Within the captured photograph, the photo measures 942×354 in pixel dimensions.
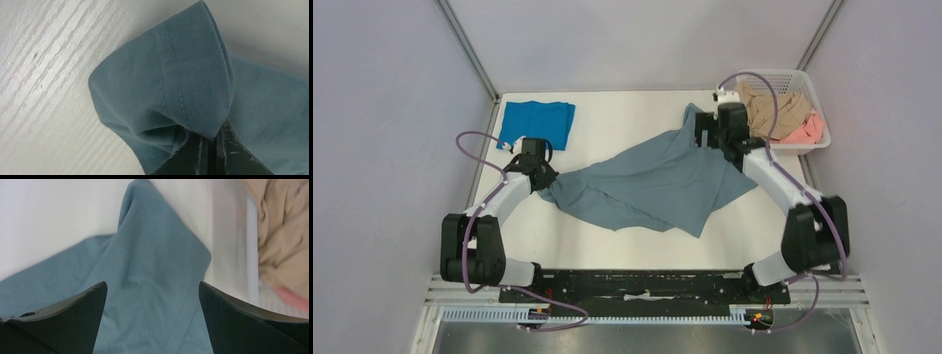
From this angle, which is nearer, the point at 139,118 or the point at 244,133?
the point at 139,118

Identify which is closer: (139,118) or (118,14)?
(139,118)

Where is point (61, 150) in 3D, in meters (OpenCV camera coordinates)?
(-0.056, 0.039, 0.210)

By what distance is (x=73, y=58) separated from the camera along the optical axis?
0.195 metres

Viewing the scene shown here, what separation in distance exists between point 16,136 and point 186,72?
4.77 inches

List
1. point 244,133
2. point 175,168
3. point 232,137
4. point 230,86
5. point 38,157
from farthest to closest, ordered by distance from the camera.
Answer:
point 38,157, point 244,133, point 230,86, point 232,137, point 175,168

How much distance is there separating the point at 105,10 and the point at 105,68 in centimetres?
3.9

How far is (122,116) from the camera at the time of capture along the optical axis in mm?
164

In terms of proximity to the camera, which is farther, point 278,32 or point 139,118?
point 278,32

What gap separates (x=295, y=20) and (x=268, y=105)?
6.0 centimetres

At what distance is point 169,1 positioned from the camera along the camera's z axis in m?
0.187

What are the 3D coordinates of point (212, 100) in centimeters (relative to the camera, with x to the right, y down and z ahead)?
(2.5, 0.5, 13.3)

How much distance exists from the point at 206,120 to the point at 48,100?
109 millimetres

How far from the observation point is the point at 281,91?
0.611 ft

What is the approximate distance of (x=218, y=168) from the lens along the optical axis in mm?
85

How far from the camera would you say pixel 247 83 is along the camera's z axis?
0.181 metres

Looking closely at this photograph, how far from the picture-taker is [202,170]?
0.281 ft

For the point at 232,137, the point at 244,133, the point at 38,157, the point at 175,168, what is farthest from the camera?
the point at 38,157

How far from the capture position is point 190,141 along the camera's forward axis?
0.109m

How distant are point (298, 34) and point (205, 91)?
0.102m

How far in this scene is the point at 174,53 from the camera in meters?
0.144

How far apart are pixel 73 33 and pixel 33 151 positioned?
0.078m

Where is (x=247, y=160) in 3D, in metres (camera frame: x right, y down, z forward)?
(0.027, 0.021, 0.090)
